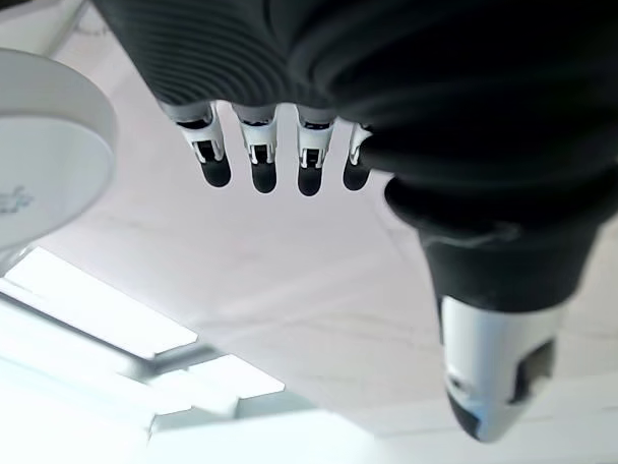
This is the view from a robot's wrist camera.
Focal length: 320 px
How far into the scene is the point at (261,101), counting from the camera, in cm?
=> Around 9.7 centimeters
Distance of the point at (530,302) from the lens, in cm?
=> Around 6.5 centimeters
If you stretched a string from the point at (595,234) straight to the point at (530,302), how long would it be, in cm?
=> Around 1.8 centimeters
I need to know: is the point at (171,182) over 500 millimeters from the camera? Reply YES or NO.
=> YES
